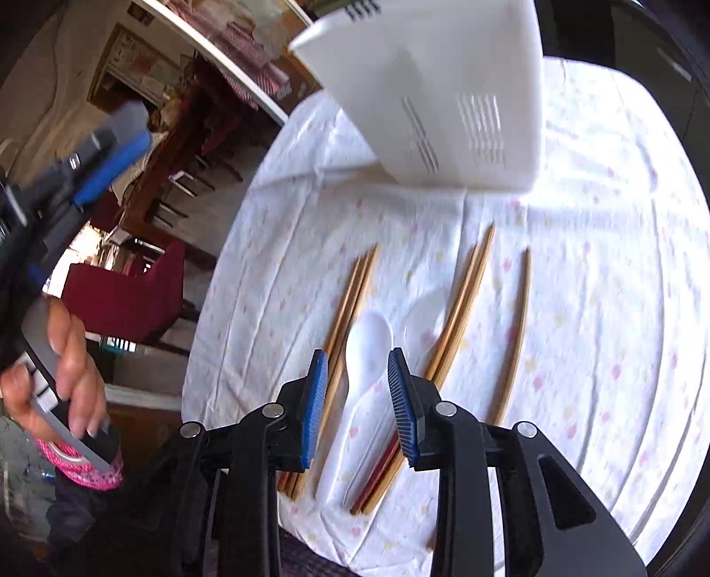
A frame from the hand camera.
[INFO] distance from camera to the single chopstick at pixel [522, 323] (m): 0.156
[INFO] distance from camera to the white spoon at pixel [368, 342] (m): 0.210
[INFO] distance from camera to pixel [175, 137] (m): 1.356
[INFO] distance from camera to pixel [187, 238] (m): 2.262
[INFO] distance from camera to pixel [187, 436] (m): 0.061
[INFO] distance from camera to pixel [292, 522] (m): 0.184
